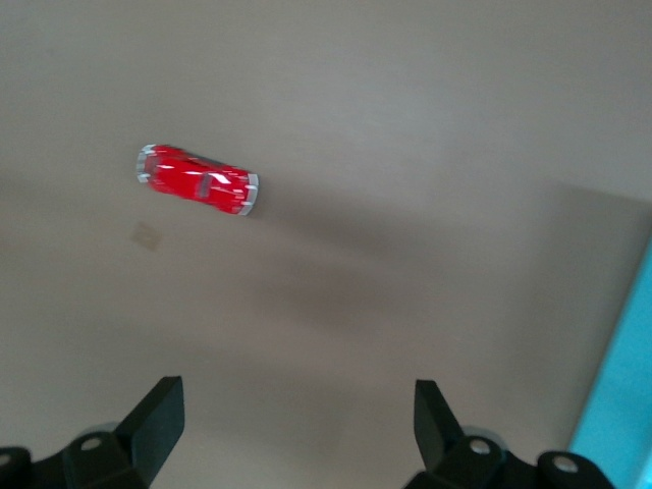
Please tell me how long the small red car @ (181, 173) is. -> about 0.119 metres
